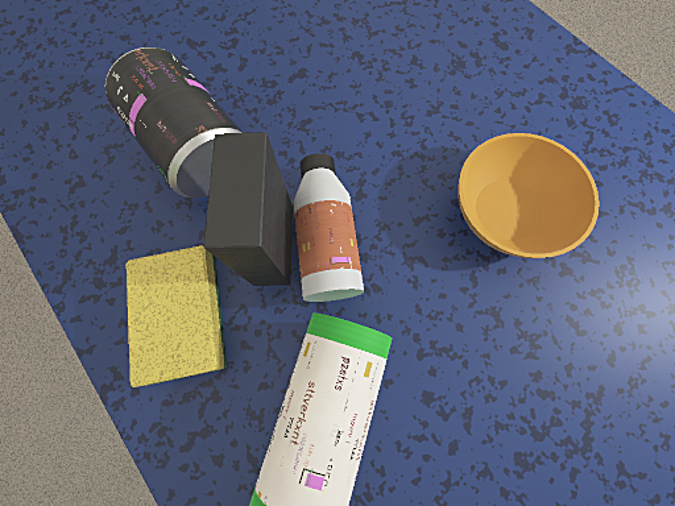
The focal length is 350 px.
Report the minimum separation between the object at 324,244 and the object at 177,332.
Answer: 0.07 metres
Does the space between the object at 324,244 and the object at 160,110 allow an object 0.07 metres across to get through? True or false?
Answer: false
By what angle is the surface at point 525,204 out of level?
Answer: 0°
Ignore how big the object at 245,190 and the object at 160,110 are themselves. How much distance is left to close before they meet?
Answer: 0.03 metres
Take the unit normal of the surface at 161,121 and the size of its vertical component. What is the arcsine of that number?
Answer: 73°
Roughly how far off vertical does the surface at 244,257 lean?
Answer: 0°
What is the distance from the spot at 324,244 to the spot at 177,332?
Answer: 0.13 metres
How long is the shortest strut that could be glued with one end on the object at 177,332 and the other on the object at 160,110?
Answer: 0.05 metres
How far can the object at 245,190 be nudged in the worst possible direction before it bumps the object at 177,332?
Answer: 0.03 metres
